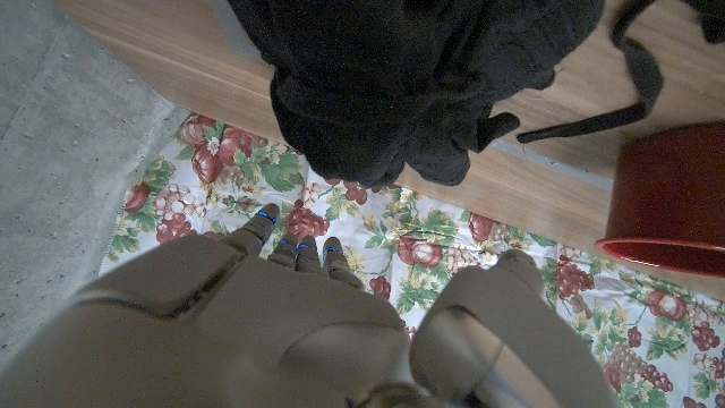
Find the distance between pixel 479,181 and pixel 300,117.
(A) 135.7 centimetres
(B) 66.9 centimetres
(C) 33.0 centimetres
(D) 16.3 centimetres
C
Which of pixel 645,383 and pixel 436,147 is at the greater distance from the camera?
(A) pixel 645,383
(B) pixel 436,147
A
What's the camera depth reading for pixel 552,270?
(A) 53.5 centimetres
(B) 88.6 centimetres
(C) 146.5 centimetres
A
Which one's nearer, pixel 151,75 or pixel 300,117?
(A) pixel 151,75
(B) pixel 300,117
B
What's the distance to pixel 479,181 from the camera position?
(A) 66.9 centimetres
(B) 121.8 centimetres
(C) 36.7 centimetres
C
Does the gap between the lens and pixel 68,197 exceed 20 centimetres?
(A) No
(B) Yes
B
